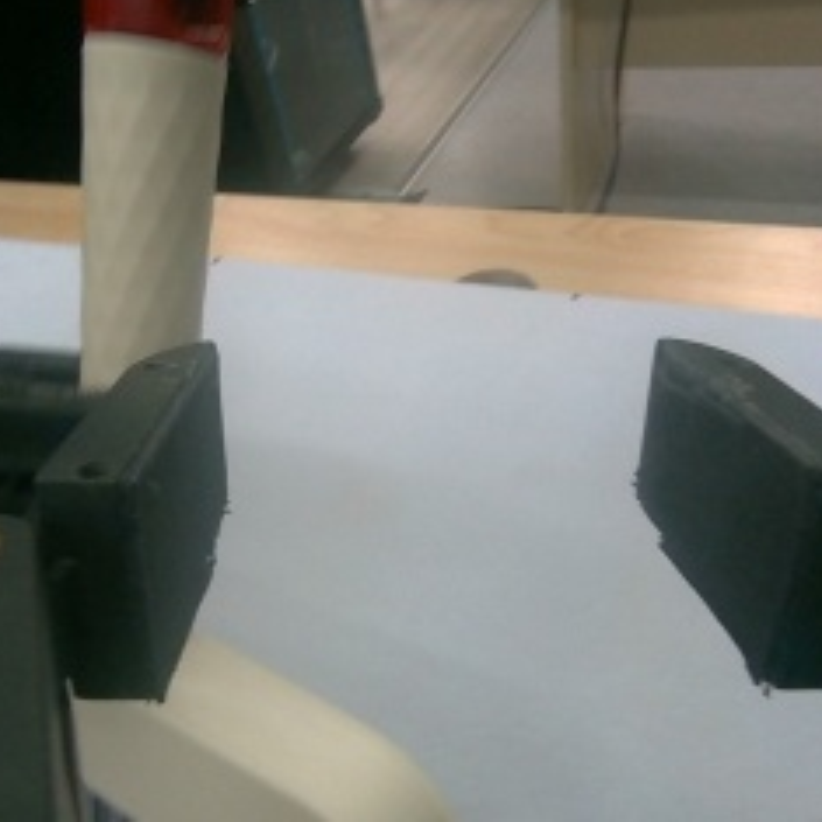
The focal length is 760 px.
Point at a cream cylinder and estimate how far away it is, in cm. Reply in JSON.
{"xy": [152, 78], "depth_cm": 13.2}
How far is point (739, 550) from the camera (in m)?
0.081
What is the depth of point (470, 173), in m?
1.872
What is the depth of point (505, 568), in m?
0.251
